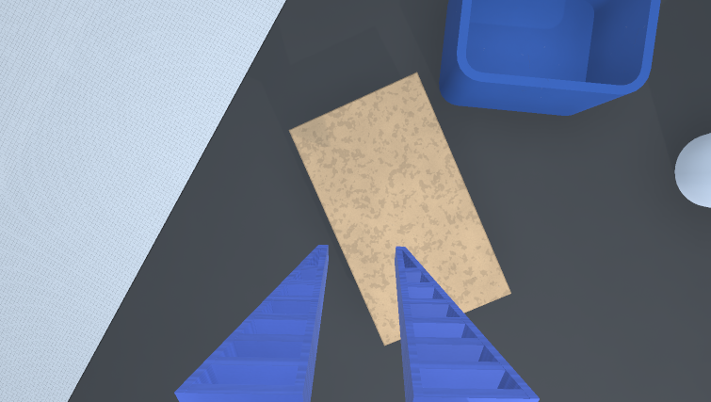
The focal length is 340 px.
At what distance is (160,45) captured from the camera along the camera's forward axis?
1.201m

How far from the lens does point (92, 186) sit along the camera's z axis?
1.237 m

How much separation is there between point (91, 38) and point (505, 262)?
1.524m

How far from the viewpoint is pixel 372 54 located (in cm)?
26.3

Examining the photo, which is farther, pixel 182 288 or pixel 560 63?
pixel 182 288

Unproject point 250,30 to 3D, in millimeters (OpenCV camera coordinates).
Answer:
(-354, -576, 1178)

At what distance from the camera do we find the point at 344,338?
0.894 ft

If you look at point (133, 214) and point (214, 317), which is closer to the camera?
point (214, 317)

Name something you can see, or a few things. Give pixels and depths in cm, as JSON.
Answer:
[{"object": "box", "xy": [397, 200], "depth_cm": 21.6}, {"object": "bin", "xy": [547, 42], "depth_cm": 25.0}]

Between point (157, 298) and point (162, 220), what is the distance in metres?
1.075

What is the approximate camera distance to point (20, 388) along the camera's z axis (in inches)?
50.59

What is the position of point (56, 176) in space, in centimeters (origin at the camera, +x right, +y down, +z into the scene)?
(-105.1, -8.5, 124.4)

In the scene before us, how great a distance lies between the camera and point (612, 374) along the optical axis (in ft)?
0.850

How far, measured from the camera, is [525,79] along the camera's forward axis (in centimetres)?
19.9

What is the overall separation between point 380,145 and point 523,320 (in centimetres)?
17.9

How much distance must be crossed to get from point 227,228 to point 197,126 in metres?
1.064

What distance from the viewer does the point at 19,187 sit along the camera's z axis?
1255 mm
